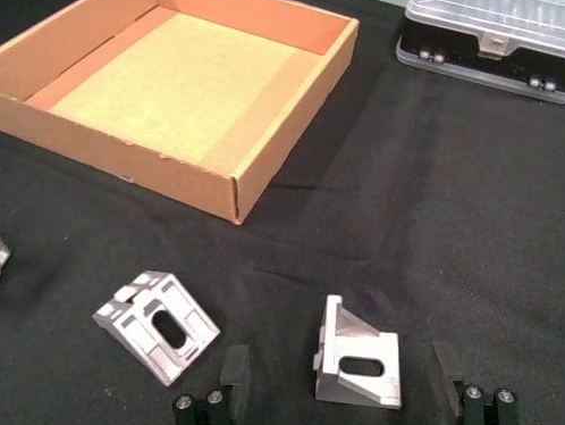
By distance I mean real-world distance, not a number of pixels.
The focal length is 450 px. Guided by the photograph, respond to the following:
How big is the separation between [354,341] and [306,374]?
1.10 inches

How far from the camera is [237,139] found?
0.314 meters

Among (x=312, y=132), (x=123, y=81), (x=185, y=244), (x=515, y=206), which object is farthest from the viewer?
(x=123, y=81)

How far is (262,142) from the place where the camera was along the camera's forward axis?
0.257m

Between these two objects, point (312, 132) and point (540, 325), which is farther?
point (312, 132)

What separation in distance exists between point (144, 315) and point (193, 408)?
3.16 inches

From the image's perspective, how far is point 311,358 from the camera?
0.223m

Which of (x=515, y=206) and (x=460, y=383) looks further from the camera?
(x=515, y=206)

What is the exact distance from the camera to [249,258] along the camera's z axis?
10.15 inches

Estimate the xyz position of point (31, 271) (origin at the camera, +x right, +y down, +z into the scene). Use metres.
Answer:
(-0.134, 0.031, 0.246)

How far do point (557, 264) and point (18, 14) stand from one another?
0.477 metres

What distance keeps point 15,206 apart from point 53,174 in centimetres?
3.0

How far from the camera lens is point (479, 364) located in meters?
0.224

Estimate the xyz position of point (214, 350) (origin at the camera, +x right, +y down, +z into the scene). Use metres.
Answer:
(-0.033, 0.068, 0.224)

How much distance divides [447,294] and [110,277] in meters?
0.186

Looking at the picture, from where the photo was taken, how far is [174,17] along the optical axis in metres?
0.412

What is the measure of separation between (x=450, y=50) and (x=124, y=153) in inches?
10.72

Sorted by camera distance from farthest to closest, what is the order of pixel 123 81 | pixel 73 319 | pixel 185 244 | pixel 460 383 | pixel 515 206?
pixel 123 81 > pixel 515 206 > pixel 185 244 > pixel 73 319 > pixel 460 383

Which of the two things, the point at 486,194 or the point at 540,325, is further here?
the point at 486,194

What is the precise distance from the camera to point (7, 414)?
0.203 metres

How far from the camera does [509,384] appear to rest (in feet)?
0.715

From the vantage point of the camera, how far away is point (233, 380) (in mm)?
143

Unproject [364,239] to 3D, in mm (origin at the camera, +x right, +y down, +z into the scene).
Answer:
(50, 16, 270)
